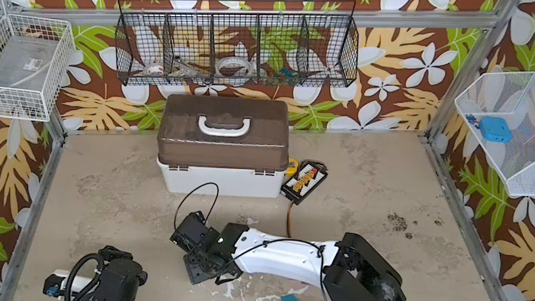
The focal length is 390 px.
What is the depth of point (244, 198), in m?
1.058
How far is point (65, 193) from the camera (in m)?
1.099
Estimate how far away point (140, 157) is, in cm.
116.7
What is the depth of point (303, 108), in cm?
119.5
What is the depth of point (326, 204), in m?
1.069
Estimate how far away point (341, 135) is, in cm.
122.2
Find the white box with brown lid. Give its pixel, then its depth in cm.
(207, 145), 90.8 cm
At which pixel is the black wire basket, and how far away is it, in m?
(168, 41), 0.980 m
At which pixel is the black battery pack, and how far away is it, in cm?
(310, 175), 110.7 cm
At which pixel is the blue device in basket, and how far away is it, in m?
(494, 129), 0.874 m
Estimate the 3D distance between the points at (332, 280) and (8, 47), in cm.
87.8
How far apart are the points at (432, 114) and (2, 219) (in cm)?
126.1
